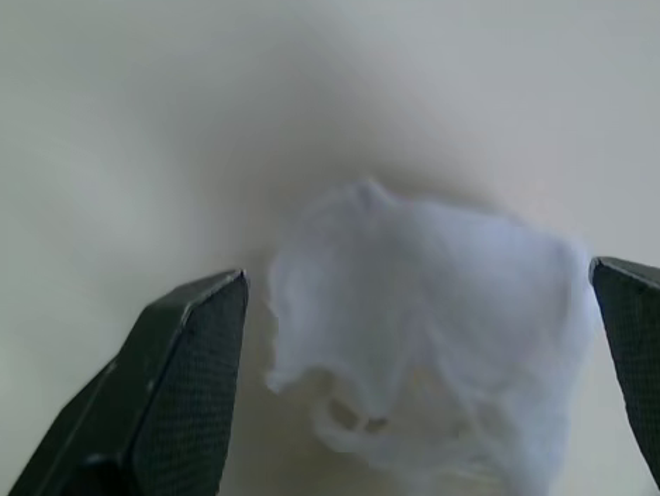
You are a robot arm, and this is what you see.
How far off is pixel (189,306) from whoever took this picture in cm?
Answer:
7.5 cm.
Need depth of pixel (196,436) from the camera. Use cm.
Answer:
7.4 cm.
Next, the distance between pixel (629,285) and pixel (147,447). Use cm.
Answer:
7.3 cm.
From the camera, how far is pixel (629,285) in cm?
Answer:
8.4 cm.
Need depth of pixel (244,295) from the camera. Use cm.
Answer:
10.0 cm.
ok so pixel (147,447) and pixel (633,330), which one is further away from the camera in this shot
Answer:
Pixel (633,330).
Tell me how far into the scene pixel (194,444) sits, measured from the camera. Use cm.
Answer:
7.3 cm.
